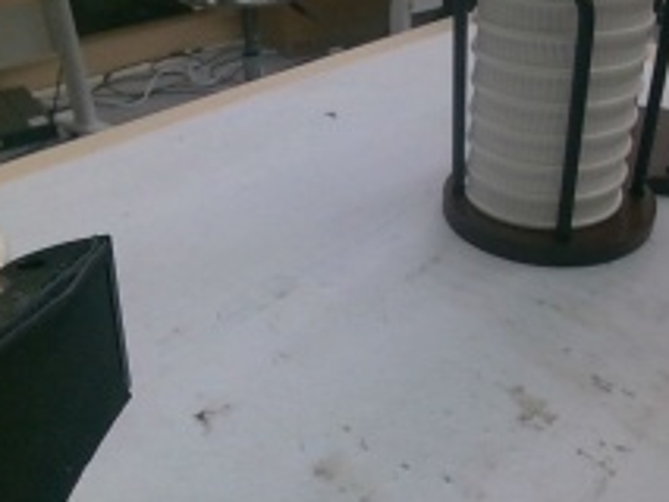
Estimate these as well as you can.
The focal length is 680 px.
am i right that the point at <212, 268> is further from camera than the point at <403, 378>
Yes
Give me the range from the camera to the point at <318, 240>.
About 0.345 meters.
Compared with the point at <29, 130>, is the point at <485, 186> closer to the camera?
Yes
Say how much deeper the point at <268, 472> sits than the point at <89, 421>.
by 0.141 meters
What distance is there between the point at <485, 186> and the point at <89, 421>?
Roughly 0.270 meters.
